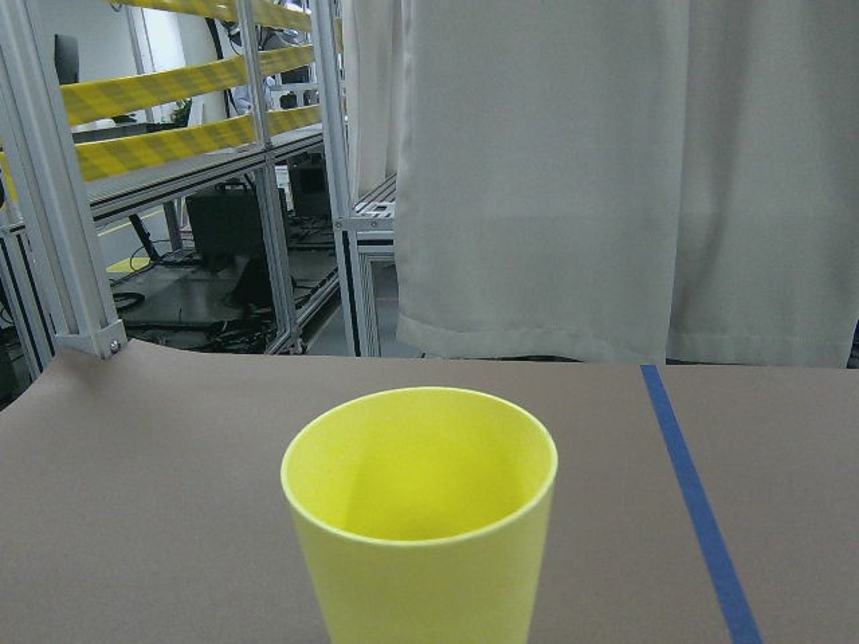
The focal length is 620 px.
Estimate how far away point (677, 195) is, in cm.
83.5
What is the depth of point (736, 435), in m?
0.344
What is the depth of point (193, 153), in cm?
175.3
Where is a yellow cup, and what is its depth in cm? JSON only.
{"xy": [419, 489], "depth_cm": 21.8}
